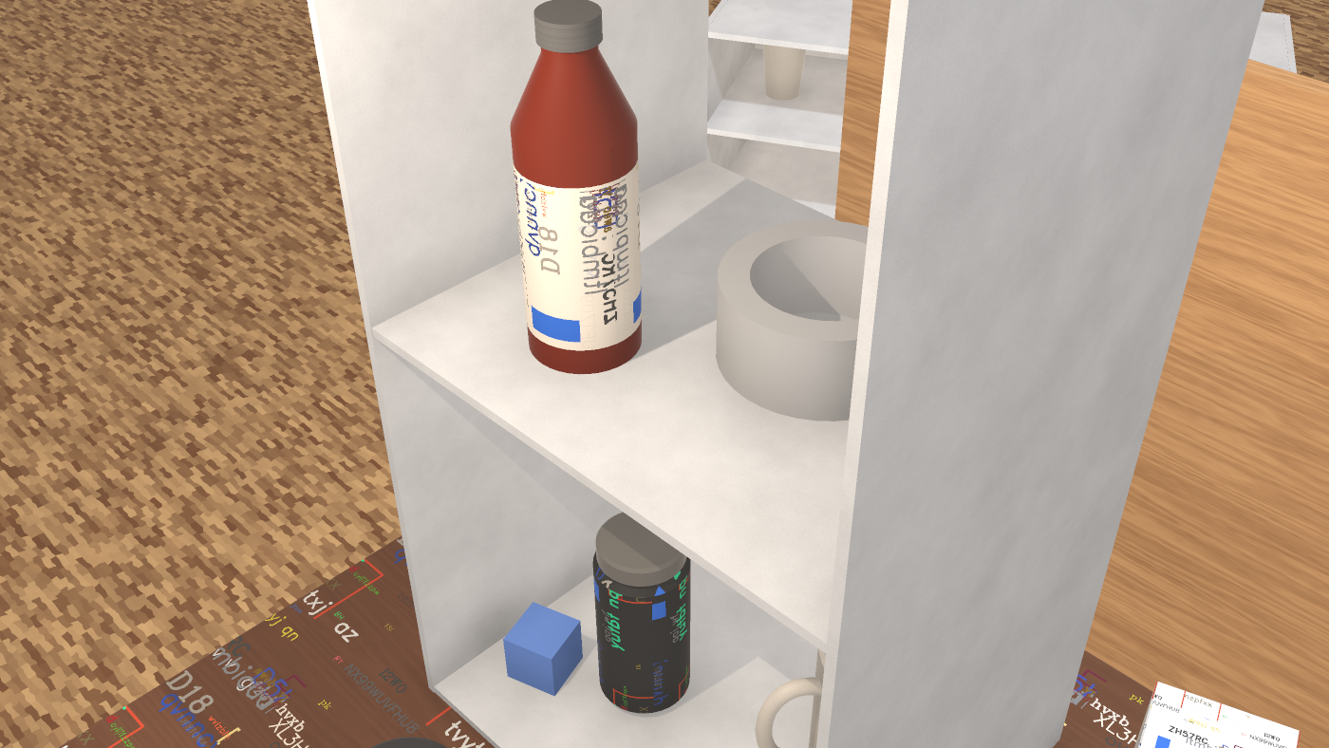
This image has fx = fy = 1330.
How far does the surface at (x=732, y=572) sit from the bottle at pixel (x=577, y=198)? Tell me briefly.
Approximately 0.185 meters.
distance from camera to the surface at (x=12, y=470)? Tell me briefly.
Approximately 2.088 meters.
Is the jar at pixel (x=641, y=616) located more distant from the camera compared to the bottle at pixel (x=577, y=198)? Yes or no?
yes
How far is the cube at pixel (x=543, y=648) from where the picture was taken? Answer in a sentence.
I'd estimate 0.865 meters.
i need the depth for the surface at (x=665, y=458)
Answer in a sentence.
The surface at (x=665, y=458) sits about 0.624 meters away.
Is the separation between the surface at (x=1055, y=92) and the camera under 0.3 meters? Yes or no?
no
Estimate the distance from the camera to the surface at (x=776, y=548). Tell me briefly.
Roughly 0.577 meters.
